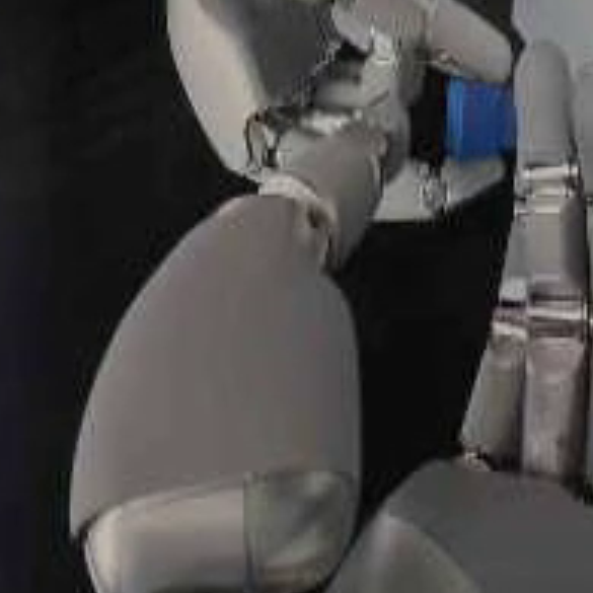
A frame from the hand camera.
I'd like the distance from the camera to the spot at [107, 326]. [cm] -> That's 89.9 centimetres.
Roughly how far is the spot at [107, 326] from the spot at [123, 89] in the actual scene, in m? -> It comes to 0.700 metres.
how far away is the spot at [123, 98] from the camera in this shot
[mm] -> Approximately 1258 millimetres.
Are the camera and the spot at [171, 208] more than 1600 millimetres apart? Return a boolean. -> False
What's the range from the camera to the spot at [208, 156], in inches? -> I'd say 38.4 inches.
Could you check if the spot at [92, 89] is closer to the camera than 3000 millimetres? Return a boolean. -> True
